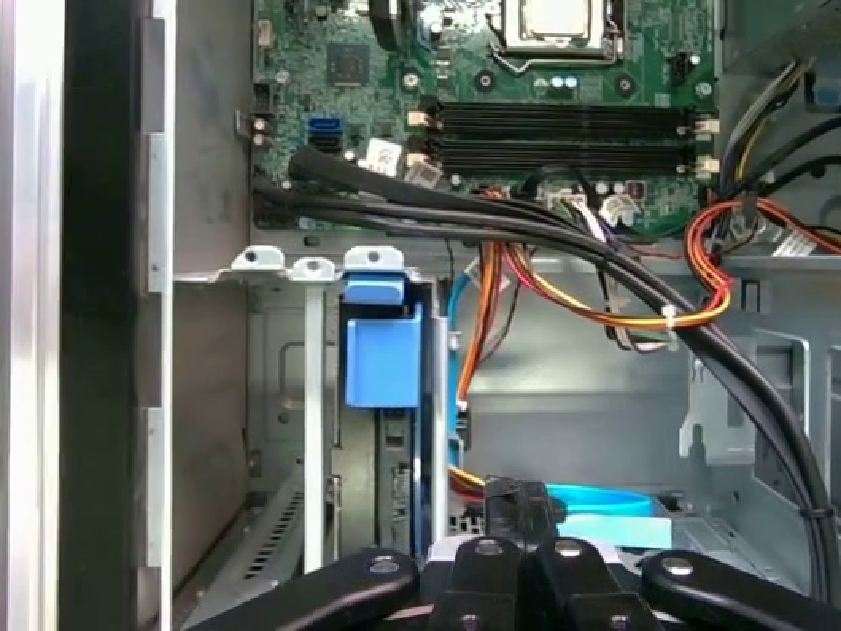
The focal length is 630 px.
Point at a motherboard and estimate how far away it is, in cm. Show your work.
Pixel: (472, 27)
Edge pixels: (254, 46), (713, 52)
Span in pixels = sqrt((713 - 254)**2 + (52 - 46)**2) = 459 px
Real span ~ 24.5 cm
Distance = focal length * real span / span in pixels = 630 * 24.5 / 459 = 33.6 cm
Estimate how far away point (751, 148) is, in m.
0.337
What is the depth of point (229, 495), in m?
0.292
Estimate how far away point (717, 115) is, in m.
0.328
